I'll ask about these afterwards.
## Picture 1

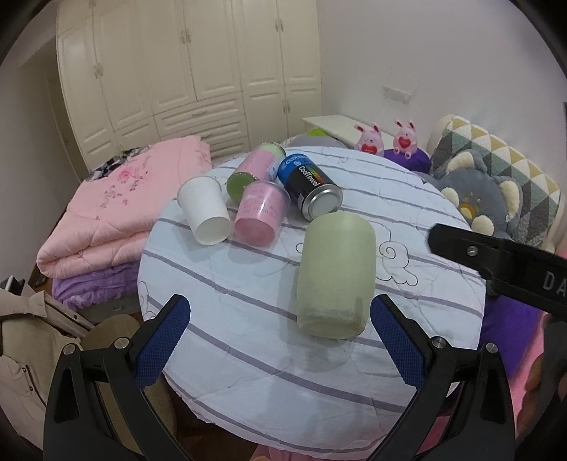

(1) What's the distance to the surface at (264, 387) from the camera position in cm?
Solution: The z-distance from the camera to the surface at (264, 387) is 15.6 cm.
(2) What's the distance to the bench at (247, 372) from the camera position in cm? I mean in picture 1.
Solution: The bench at (247, 372) appears at a camera distance of 16.8 cm.
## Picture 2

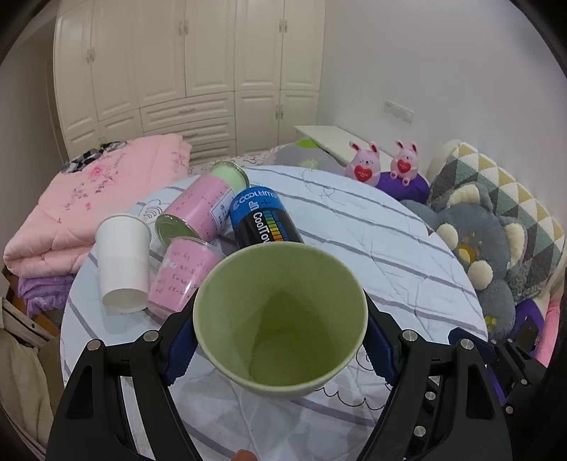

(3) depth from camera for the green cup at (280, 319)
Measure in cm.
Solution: The range from the camera to the green cup at (280, 319) is 14.4 cm.
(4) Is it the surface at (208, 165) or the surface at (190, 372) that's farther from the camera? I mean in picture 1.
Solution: Comparing the surface at (190, 372) and the surface at (208, 165), the more distant object is the surface at (208, 165).
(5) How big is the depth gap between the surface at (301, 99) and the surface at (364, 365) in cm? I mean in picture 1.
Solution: Measured from the camera, the surface at (301, 99) sits behind the surface at (364, 365) by 165.0 cm.
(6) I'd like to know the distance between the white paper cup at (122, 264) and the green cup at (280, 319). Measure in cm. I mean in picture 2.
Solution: The 3D distance between the white paper cup at (122, 264) and the green cup at (280, 319) comes to 15.1 cm.
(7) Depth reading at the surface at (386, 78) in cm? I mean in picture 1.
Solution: The camera is separated from the surface at (386, 78) by 105.7 cm.
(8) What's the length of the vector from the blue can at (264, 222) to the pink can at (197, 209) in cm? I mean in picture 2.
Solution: The distance of the blue can at (264, 222) from the pink can at (197, 209) is about 7.4 cm.
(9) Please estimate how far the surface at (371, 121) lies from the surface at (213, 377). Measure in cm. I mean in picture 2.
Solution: distance from the surface at (371, 121) to the surface at (213, 377) is roughly 159.8 cm
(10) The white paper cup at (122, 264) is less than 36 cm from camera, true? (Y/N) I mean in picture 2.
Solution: Y.
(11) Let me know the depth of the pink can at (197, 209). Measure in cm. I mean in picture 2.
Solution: Measured from the camera, the pink can at (197, 209) is 21.6 cm away.
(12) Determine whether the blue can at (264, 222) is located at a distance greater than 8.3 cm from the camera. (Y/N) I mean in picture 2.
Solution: Y.
